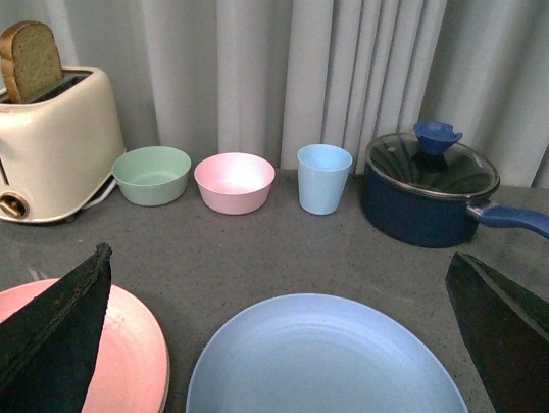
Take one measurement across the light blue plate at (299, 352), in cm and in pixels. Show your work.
Real size ~ 20.4 cm
Edges: (202, 353), (432, 353)
Size in the image = 432 - 202 = 230 px
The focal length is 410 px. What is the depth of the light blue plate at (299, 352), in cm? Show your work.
Distance = focal length * real size / size in the image = 410 * 20.4 / 230 = 36.4 cm
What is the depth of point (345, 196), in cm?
62.0
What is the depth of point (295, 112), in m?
0.628
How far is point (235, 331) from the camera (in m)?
0.384
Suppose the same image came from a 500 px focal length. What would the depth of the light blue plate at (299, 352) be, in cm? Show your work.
Distance = focal length * real size / size in the image = 500 * 20.4 / 230 = 44.3 cm
